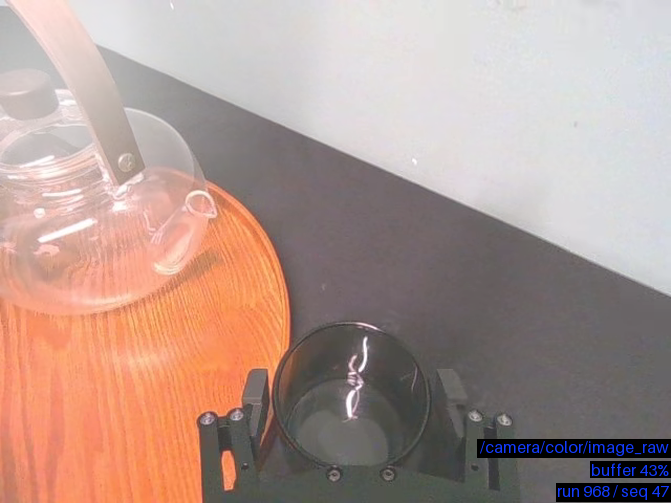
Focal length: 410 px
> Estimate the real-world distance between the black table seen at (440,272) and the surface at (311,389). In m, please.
Roughly 0.131 m
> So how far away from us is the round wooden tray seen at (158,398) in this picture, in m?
Roughly 0.223 m
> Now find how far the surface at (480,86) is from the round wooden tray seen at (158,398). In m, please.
Roughly 0.277 m
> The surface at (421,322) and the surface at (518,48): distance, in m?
Roughly 0.177 m
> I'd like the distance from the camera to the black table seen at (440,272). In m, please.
Roughly 0.289 m
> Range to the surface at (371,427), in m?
Roughly 0.197 m
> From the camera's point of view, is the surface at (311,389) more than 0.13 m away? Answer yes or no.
Yes
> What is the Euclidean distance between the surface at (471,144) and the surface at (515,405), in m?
Roughly 0.183 m
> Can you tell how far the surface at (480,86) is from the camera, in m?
Roughly 0.275 m
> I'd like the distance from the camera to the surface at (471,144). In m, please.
Roughly 0.305 m
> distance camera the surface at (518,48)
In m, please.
Roughly 0.248 m
